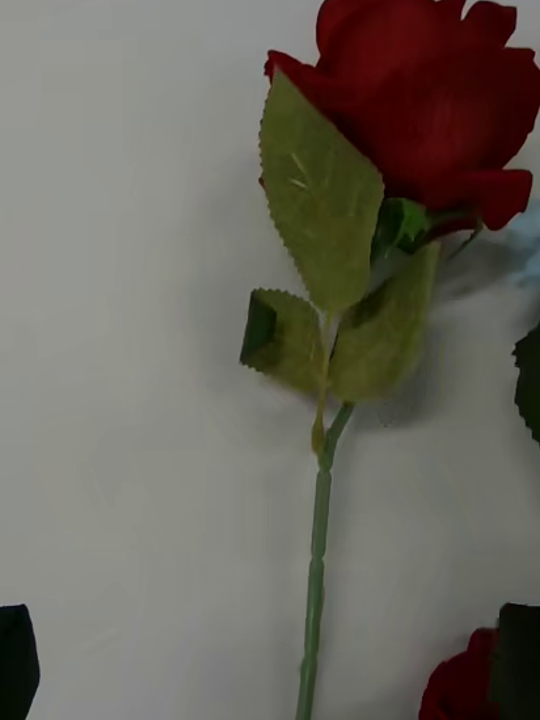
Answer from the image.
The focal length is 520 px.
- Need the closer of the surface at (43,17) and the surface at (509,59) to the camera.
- The surface at (509,59).
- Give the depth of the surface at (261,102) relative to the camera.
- 0.218 meters.
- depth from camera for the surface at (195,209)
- 0.214 meters.
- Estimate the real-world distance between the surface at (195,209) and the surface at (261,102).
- 0.054 meters.
